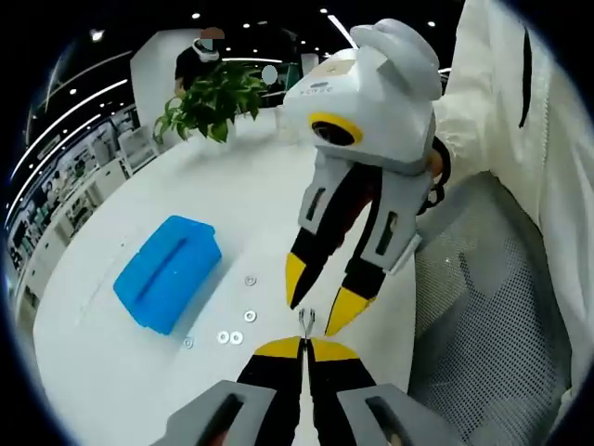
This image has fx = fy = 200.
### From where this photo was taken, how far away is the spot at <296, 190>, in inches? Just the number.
15.8

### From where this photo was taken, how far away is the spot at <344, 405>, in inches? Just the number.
1.8

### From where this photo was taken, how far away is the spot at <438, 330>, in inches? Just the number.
7.5

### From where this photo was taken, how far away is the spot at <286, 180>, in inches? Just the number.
17.1

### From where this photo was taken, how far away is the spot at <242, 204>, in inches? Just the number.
14.8

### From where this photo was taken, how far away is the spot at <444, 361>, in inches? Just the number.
6.1

